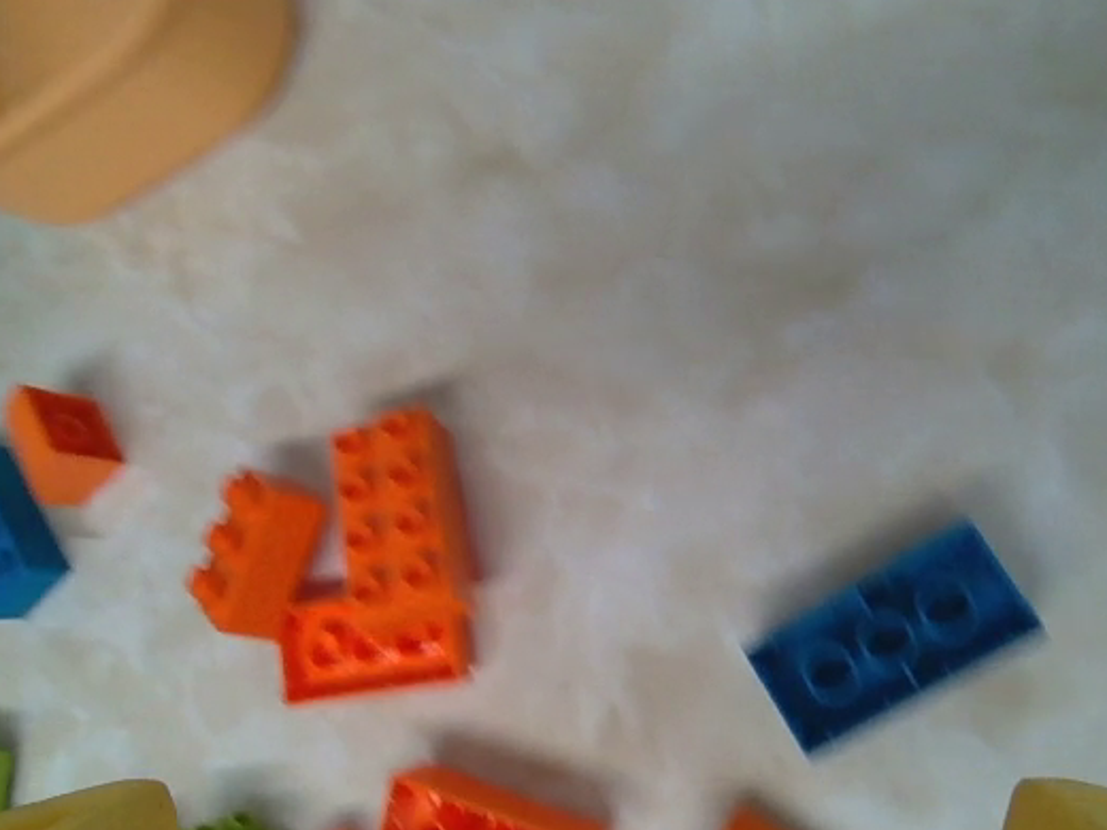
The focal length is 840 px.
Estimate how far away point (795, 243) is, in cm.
24.1
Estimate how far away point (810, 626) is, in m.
0.215
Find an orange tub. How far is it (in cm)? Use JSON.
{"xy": [58, 101], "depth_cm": 25.2}
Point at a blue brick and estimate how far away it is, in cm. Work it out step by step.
Location: (942, 607)
Edges: (775, 702), (1005, 572)
Apparent size = √((1005 − 775)² + (702 − 572)²) = 264 px
Physical size ≈ 6.4 cm
Distance = focal length × physical size ÷ apparent size = 840 × 6.4 ÷ 264 = 20.4 cm
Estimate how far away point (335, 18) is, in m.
0.302
